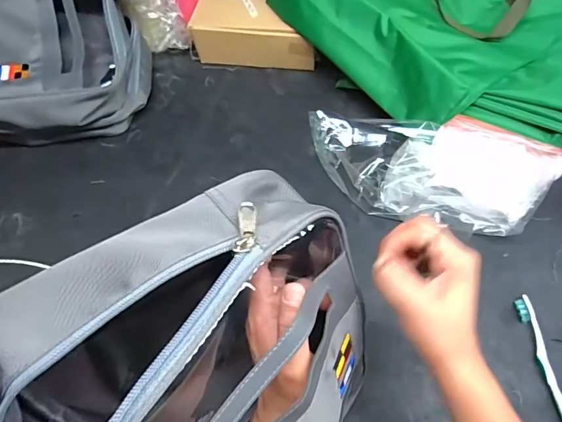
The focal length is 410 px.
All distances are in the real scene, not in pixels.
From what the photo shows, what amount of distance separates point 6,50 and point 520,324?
768 mm

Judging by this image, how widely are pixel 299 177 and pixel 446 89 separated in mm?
246

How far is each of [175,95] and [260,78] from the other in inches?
5.77

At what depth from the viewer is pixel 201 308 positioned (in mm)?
209

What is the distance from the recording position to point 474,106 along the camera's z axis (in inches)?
22.54

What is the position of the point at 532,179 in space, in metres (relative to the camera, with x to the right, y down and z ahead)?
(0.374, -0.047, 0.552)

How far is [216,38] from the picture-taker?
0.713 m

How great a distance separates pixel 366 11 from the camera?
60.6 cm

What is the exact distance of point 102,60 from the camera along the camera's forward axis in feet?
2.232

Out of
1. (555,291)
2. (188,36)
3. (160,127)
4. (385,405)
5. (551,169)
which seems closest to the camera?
(385,405)

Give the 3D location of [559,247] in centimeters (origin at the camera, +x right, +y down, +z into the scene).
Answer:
(38.6, 5.1, 50.9)

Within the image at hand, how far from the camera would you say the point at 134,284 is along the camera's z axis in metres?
0.230

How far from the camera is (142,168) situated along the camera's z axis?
0.640 meters

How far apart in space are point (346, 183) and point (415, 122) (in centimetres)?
13.9

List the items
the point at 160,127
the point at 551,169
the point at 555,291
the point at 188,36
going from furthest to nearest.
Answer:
the point at 188,36
the point at 160,127
the point at 551,169
the point at 555,291

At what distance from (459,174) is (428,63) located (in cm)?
16.6

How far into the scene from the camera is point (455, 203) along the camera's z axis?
21.49 inches

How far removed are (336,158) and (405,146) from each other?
0.107 metres

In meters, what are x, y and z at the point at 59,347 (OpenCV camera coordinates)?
(-0.106, 0.067, 0.218)

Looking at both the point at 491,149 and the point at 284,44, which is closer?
the point at 491,149

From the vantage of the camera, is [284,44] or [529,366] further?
[284,44]

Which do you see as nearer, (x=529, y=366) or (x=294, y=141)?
(x=529, y=366)

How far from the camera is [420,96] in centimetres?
57.2
